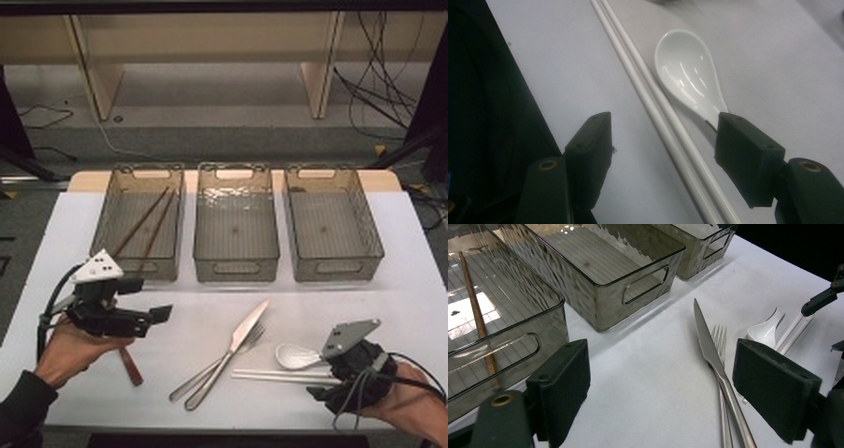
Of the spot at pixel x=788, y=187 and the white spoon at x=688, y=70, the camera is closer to the spot at pixel x=788, y=187.
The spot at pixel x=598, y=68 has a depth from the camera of 16 cm.
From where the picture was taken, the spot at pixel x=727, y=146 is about 9 cm away.
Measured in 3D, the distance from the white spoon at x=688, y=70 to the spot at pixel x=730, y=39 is 5 cm.
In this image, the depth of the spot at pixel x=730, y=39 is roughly 17 cm.
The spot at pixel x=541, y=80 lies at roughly 16 cm from the camera.
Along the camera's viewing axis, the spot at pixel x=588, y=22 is 17 cm out.
